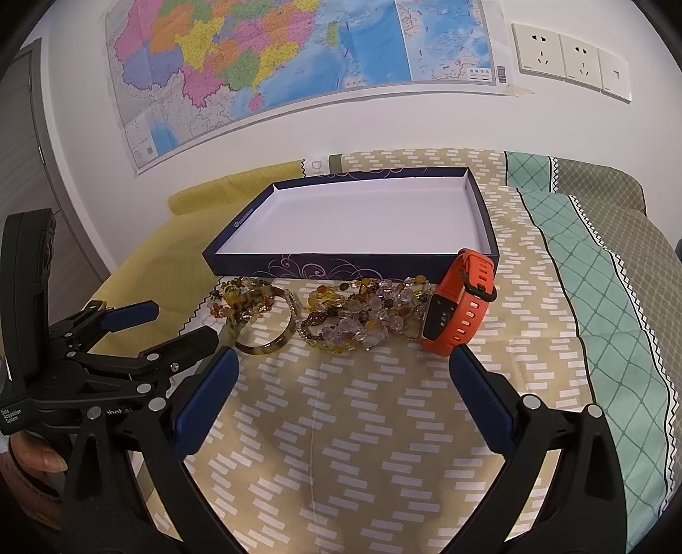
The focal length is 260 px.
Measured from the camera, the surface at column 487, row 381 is 7.6 cm away.
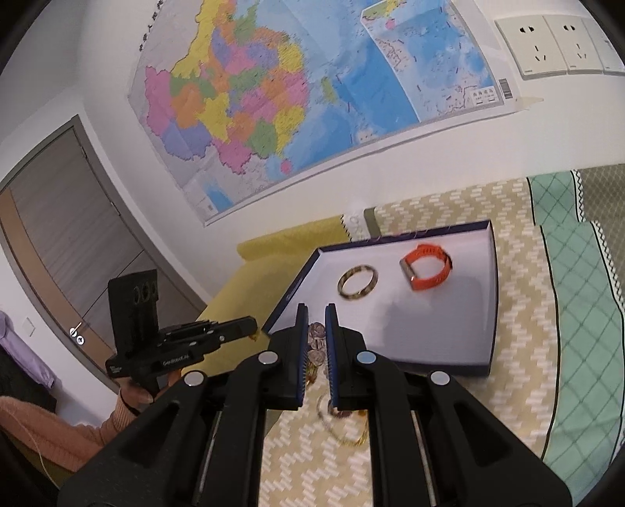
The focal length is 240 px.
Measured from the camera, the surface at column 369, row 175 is 39.5 cm away.
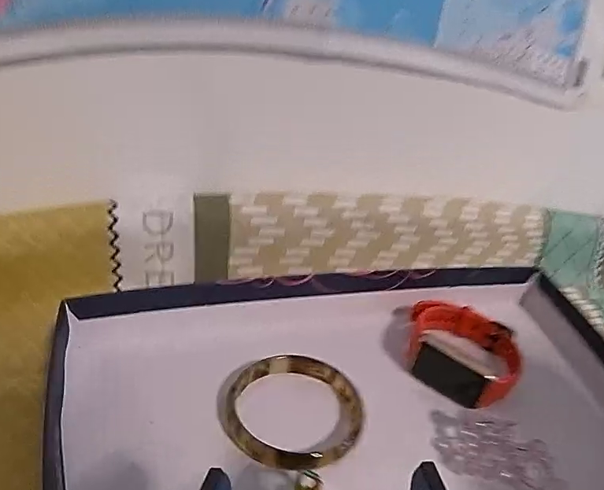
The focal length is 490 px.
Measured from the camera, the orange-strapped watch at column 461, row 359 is 22.3 cm away.
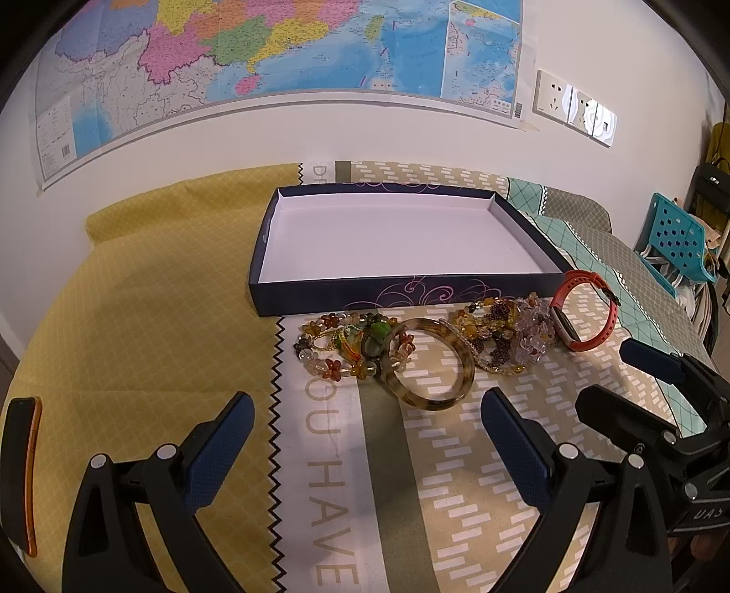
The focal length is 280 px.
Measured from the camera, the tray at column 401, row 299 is 20.9 cm away.
